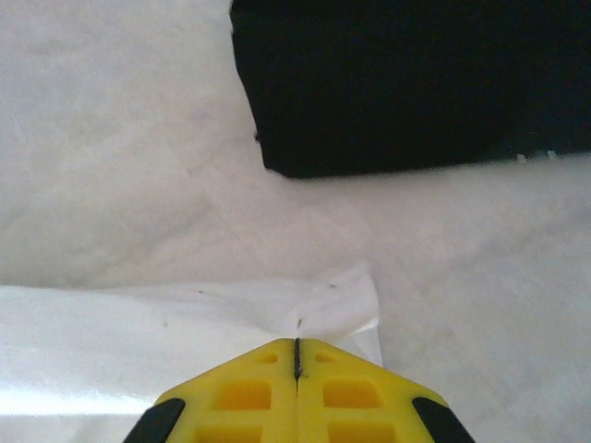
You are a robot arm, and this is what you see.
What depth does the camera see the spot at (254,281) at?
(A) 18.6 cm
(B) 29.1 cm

(A) 18.6 cm

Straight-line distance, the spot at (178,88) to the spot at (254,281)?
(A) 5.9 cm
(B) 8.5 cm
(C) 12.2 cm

(C) 12.2 cm

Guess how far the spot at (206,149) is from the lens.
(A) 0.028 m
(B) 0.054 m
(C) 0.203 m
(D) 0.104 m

(C) 0.203 m

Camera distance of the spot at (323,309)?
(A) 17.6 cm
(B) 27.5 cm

(A) 17.6 cm

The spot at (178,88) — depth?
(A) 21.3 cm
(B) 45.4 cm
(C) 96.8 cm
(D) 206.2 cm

(A) 21.3 cm

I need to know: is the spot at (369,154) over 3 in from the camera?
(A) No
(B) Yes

(B) Yes

